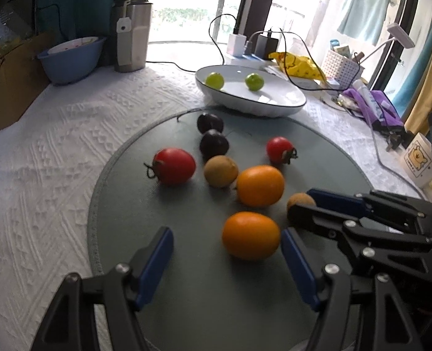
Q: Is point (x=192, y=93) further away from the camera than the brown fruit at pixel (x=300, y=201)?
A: Yes
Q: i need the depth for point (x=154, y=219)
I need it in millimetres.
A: 133
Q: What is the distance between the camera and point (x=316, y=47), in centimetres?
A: 165
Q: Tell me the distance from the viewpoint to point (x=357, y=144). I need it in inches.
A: 10
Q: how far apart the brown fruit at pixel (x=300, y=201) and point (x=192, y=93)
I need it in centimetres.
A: 23
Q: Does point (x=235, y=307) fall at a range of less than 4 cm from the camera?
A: No
